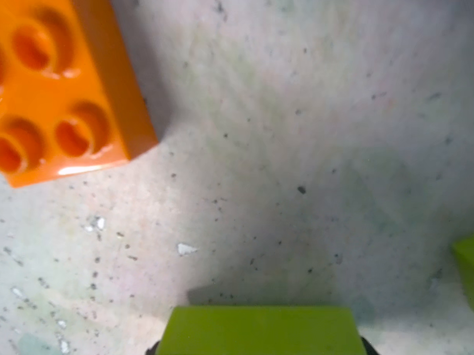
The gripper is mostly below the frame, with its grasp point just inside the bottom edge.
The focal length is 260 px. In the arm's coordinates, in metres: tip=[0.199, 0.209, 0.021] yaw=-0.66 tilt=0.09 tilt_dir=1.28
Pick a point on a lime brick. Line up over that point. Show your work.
Lime brick: pixel (261, 333)
Spot straight below the gripper: (255, 348)
Offset right in the picture ≈ 0.002 m
Offset up in the picture ≈ 0.014 m
Picture right, in the arm's axes = (cos(yaw), sin(yaw)) = (cos(-0.66), sin(-0.66)) = (0.790, -0.613)
Picture up, in the arm's axes = (-sin(yaw), cos(yaw)) = (0.613, 0.790)
Move = offset right × picture right + offset up × picture up = 0.002 × (0.790, -0.613) + 0.014 × (0.613, 0.790) = (0.010, 0.010) m
New position = tip + move = (0.199, 0.209) + (0.010, 0.010) = (0.209, 0.219) m
Length of the move = √(0.010² + 0.010²) = 0.014 m
Already lined up (within 0.02 m)? 0.014 < 0.02, so yes
